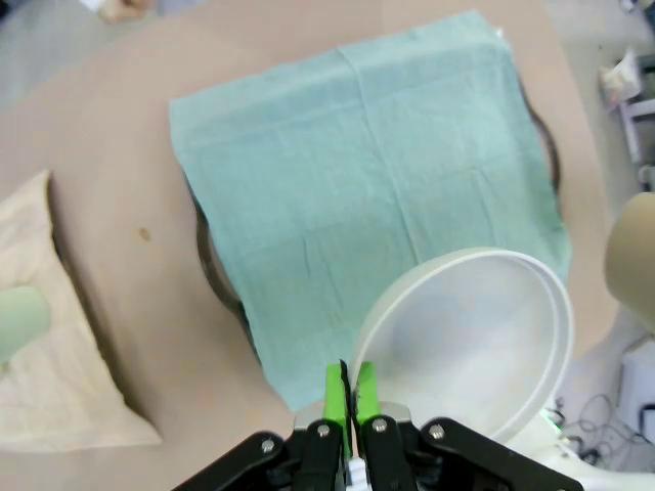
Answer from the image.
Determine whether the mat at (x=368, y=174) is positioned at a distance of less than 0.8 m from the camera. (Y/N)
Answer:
Y
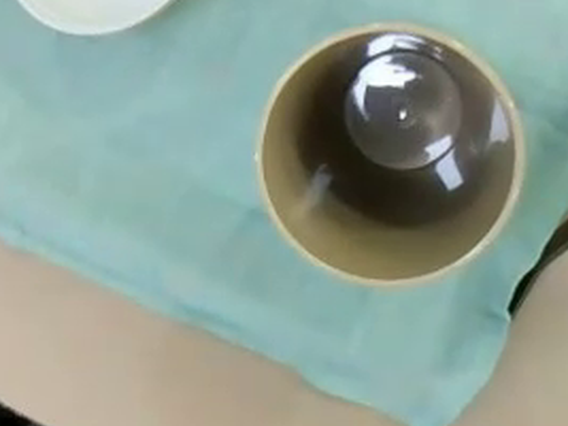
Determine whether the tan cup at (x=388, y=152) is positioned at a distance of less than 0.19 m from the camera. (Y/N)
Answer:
N
